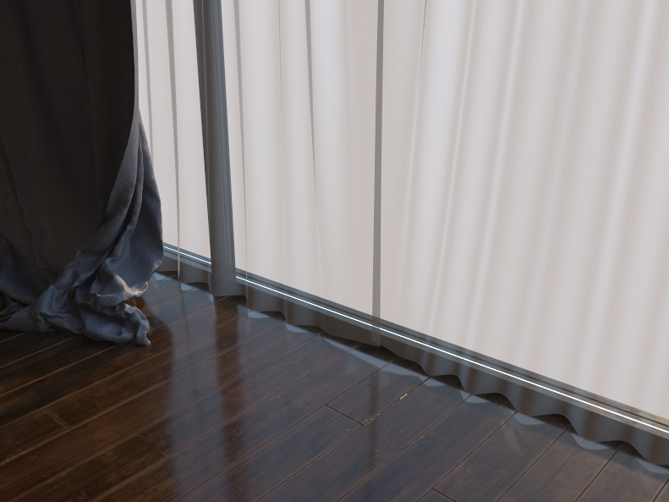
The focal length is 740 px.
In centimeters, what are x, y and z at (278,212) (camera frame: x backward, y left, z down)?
(-224, 17, -11)

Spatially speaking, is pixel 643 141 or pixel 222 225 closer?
pixel 643 141

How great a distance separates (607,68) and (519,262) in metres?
0.50

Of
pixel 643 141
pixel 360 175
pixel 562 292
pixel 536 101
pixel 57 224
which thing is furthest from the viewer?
pixel 57 224

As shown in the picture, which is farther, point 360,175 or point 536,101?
point 360,175

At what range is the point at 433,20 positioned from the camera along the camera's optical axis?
1.64 meters

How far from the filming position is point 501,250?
1750mm

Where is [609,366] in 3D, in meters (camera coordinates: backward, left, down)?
(-1.67, -0.63, 0.27)

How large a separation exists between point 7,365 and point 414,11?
1.45 metres

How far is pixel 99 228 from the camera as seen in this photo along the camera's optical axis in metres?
2.35

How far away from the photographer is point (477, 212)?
1.82 meters

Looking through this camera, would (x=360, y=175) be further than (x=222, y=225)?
No

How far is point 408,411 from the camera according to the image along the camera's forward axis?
190cm

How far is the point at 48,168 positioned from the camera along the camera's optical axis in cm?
258

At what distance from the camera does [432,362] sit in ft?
6.58

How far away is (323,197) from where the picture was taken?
2.04 m

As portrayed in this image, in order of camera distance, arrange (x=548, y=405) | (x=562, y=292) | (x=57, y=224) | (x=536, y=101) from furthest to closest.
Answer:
(x=57, y=224)
(x=548, y=405)
(x=562, y=292)
(x=536, y=101)

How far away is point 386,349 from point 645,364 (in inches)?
29.9

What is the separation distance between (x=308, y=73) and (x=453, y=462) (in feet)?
3.38

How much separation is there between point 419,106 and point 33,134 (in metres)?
1.46

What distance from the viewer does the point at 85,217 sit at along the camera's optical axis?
8.42 ft

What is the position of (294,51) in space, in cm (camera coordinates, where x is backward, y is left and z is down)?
(-197, 10, -53)

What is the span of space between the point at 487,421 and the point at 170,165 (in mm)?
1306
